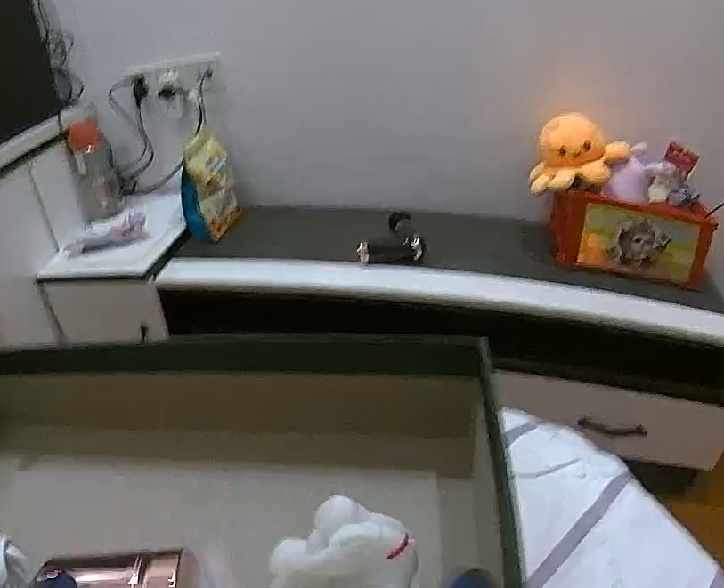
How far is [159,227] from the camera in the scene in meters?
1.168

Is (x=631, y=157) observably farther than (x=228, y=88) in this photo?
No

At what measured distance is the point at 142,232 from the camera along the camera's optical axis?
113.2cm

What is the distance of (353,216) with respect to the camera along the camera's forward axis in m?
1.242

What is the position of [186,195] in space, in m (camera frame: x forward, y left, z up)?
(1.128, 0.362, 0.223)

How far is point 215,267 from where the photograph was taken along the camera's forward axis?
1.075 meters

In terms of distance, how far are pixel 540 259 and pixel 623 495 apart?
2.949 ft

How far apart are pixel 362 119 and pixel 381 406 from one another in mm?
1047

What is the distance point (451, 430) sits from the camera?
24.2 cm

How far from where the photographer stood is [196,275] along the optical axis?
1049mm

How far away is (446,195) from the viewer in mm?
1249

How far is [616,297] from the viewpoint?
0.958 metres

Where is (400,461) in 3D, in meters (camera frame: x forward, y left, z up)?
(0.240, -0.018, -0.074)

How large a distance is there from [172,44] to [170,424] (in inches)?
45.57

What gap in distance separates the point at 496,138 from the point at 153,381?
1074 mm

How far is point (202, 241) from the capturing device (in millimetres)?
1179

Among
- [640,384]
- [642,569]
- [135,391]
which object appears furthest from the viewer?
[640,384]

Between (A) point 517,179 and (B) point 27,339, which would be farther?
(A) point 517,179

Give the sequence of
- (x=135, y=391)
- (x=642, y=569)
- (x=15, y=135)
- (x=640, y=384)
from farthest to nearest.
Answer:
(x=15, y=135), (x=640, y=384), (x=135, y=391), (x=642, y=569)

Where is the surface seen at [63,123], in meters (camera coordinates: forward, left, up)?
(1.143, 0.675, 0.451)

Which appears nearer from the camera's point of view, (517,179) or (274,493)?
(274,493)

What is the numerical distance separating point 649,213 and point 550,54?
0.378 metres

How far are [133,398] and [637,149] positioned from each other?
3.397ft
